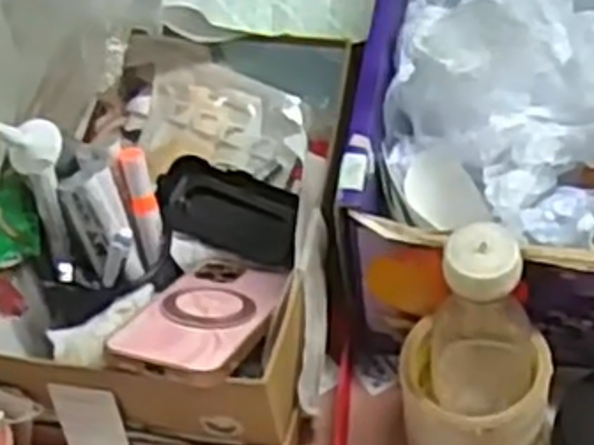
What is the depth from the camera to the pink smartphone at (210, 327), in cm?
67.7
